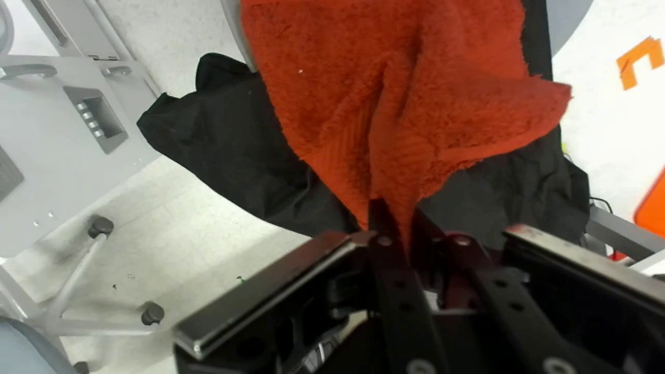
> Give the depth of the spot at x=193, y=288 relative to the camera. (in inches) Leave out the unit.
53.3
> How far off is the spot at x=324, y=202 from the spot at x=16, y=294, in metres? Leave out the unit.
1.346
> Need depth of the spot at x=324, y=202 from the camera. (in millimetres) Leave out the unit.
234
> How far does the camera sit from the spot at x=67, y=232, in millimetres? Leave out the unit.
1245
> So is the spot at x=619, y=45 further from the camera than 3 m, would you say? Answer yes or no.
no
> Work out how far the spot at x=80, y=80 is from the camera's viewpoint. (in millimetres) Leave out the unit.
722
